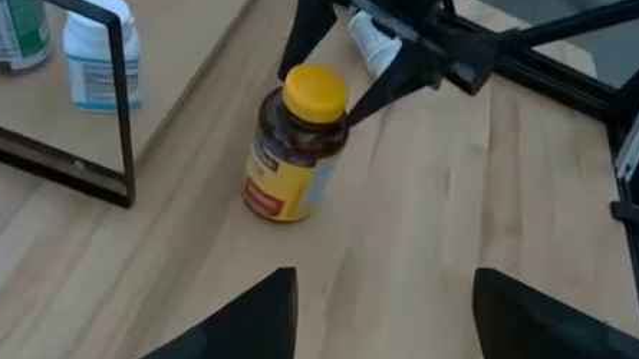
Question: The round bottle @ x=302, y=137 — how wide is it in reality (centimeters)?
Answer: Around 6.3 centimeters, I'd say.

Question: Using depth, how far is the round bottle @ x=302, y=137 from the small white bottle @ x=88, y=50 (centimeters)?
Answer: approx 15.9 centimeters

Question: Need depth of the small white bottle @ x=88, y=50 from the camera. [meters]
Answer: The depth is 0.319 meters.

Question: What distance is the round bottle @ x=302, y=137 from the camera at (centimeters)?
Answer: Around 33.7 centimeters.

